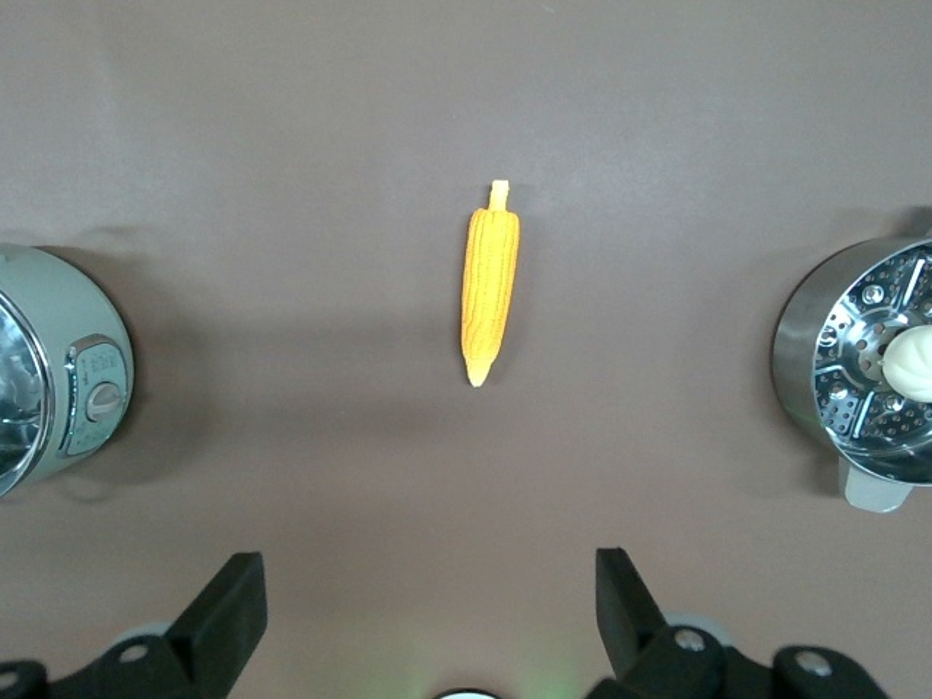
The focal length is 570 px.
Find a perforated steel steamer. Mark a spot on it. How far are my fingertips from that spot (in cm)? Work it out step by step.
Where the fingertips would meet: pixel (432, 557), depth ≈ 16.4 cm
Perforated steel steamer: pixel (808, 341), depth ≈ 53.5 cm
Forward = object depth - fingertip depth = 53.5 - 16.4 = 37.1 cm
Right of the fingertips ≈ 33.6 cm
Down from the fingertips ≈ -7.0 cm
Total distance = √(forward² + right² + down²) = √(37.1² + 33.6² + (-7.0)²) = 50.5 cm
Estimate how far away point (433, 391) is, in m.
0.621
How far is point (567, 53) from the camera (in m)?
0.548
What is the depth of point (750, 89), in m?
0.547
